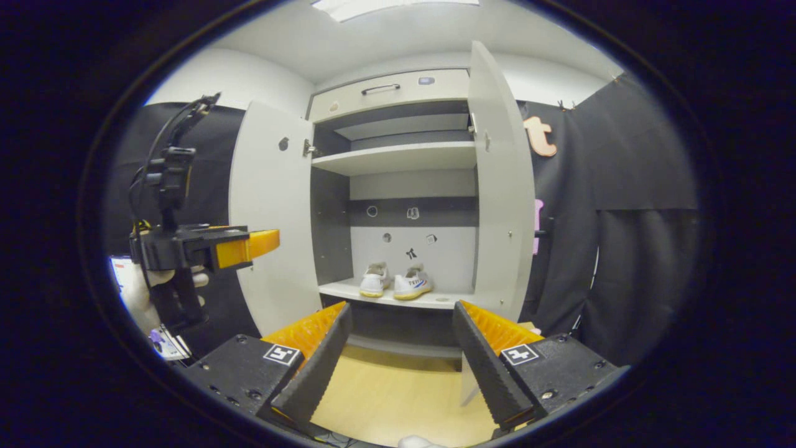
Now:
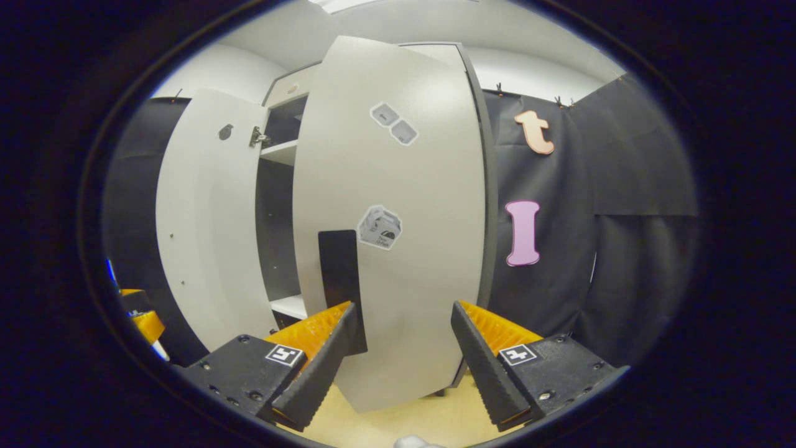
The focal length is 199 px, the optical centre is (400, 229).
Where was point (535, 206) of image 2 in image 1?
[539, 204]
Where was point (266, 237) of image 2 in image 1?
[318, 231]
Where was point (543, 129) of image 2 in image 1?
[546, 133]
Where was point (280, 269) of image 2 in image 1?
[327, 258]
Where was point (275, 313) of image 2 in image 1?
[322, 295]
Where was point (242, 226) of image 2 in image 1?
[300, 222]
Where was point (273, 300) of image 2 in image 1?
[321, 285]
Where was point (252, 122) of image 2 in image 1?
[303, 136]
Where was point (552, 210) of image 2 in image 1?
[556, 207]
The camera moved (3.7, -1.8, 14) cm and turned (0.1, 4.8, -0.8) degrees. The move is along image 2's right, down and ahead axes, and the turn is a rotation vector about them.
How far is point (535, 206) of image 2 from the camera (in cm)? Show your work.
Same point in image 1: (539, 204)
Lens distortion: too large to triangulate
Depth by eye ≈ 72.5 cm
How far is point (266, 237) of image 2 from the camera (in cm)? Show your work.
Same point in image 1: (318, 231)
Lens distortion: too large to triangulate
Depth by eye ≈ 43.4 cm
